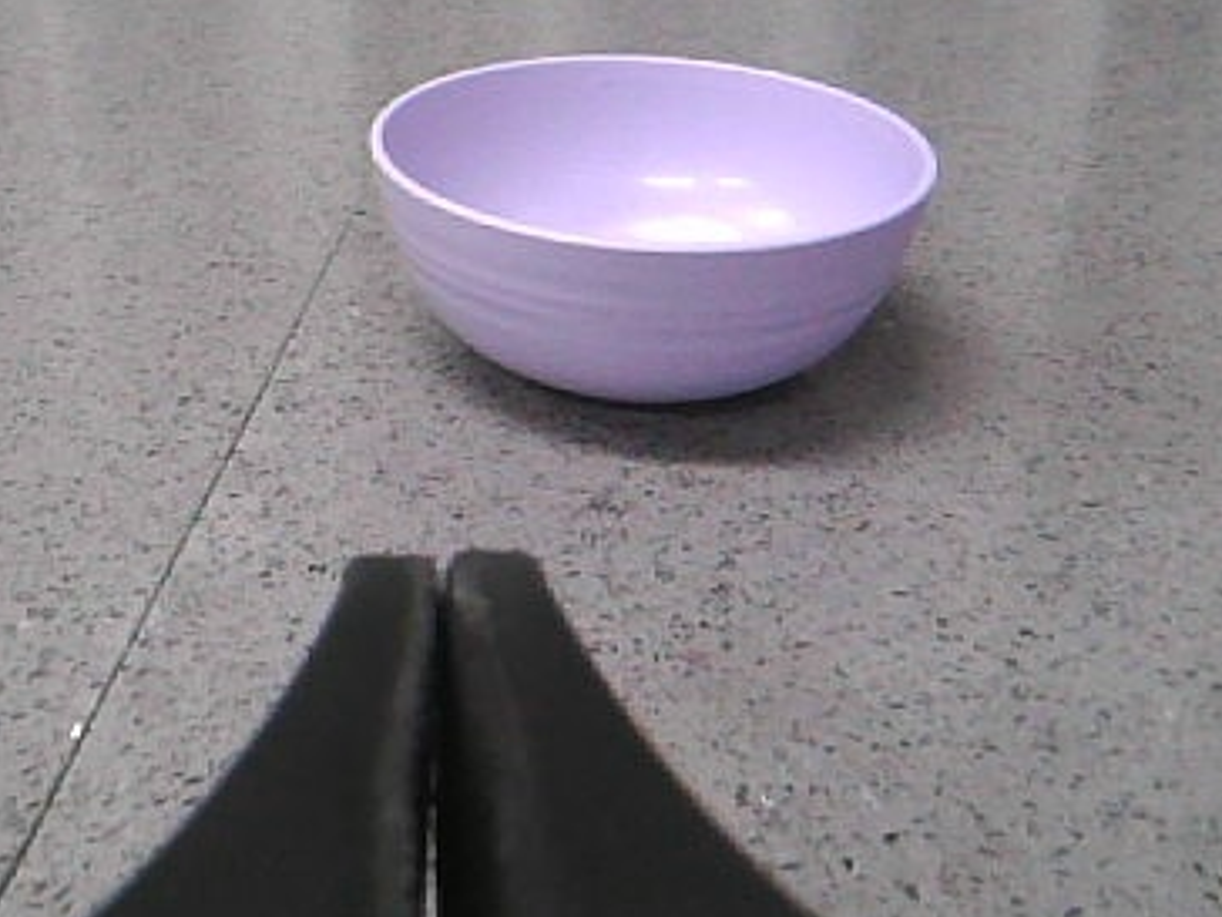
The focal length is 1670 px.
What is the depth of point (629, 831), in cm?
8.1
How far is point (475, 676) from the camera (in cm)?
9.7
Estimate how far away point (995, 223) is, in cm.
50.8
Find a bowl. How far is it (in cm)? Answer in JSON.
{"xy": [750, 179], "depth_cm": 44.7}
